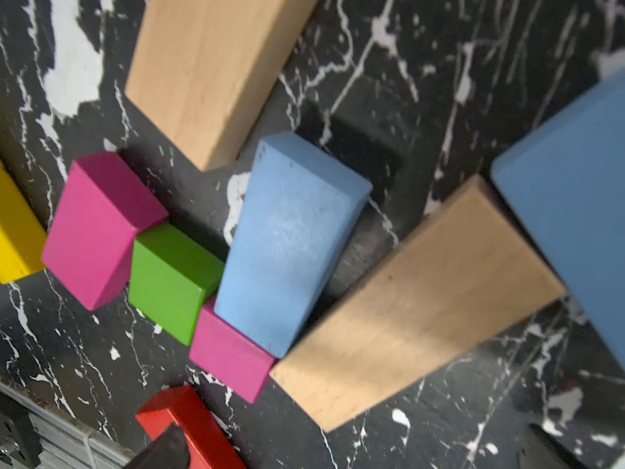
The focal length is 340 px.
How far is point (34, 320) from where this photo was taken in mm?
217

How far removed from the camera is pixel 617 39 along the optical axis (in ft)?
0.19

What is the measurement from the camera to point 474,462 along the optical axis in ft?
0.36

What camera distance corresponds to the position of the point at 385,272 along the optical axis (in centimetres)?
8.4

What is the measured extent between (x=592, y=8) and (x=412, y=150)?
42 mm

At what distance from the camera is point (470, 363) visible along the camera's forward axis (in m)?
0.10

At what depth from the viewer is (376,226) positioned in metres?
0.10

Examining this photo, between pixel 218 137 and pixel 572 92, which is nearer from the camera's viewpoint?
pixel 572 92

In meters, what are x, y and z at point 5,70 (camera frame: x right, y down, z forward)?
(-0.111, -0.056, 0.143)

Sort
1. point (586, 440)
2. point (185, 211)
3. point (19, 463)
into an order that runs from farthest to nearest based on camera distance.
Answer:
1. point (19, 463)
2. point (185, 211)
3. point (586, 440)

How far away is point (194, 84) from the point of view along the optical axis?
93 millimetres

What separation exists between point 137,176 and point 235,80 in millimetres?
65

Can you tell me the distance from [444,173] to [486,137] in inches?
0.48

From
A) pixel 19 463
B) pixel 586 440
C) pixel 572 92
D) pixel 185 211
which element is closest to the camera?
pixel 572 92

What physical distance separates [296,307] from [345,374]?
25mm

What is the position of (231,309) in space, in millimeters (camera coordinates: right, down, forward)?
(-26, 23, 114)

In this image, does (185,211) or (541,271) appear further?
(185,211)

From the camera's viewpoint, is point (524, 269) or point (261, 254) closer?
point (524, 269)

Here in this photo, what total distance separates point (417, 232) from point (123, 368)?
182 mm

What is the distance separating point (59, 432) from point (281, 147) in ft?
1.00

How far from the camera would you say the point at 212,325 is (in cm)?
12.1

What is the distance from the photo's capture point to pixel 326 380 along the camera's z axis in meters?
0.11

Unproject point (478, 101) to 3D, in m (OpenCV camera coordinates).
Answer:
(0.038, -0.028, 0.073)
